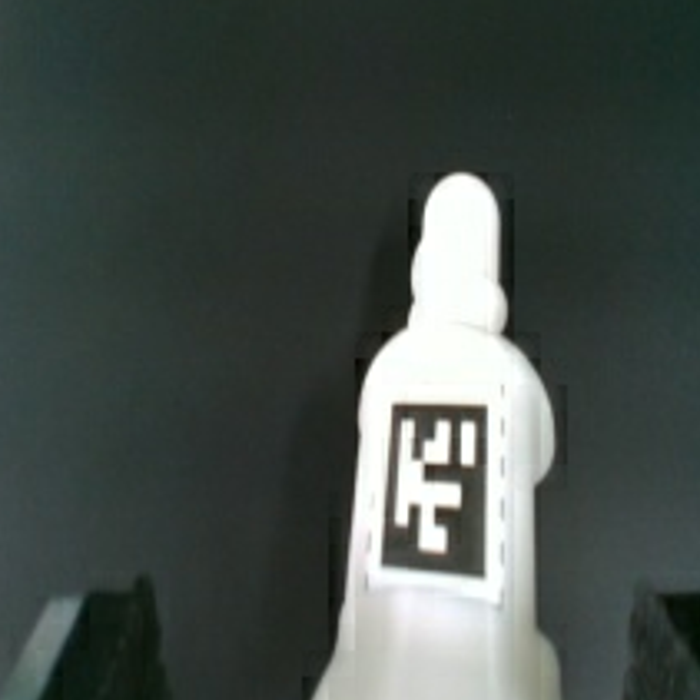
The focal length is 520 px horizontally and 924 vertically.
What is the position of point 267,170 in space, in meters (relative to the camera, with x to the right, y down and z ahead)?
(-0.026, -0.031, 0.163)

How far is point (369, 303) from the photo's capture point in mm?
155

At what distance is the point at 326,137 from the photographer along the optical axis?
0.167 metres

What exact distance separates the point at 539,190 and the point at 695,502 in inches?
2.65

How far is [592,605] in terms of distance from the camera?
0.458ft

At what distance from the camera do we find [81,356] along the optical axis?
14.9cm

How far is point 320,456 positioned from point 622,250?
0.100 m

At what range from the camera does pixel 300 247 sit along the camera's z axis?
158 millimetres

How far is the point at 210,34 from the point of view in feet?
0.566

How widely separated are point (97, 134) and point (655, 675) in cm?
16.3

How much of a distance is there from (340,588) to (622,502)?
0.262 feet

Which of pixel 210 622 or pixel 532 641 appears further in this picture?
pixel 210 622

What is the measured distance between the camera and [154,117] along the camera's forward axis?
16.6 cm

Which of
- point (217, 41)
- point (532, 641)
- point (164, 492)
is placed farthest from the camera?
point (217, 41)

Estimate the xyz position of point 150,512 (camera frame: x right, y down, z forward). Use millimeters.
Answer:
(-53, 24, 141)

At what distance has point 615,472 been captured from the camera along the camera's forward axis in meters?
0.147

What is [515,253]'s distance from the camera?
16.0 centimetres

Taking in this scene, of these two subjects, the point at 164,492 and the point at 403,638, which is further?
the point at 164,492

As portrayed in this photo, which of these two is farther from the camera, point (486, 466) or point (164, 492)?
point (164, 492)

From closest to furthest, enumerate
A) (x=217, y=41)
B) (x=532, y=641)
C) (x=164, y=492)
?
(x=532, y=641), (x=164, y=492), (x=217, y=41)

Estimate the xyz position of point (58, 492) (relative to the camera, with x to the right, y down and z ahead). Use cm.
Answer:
(-7.8, 2.1, 14.1)

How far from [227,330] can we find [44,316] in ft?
0.168

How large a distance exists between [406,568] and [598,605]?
0.072 metres
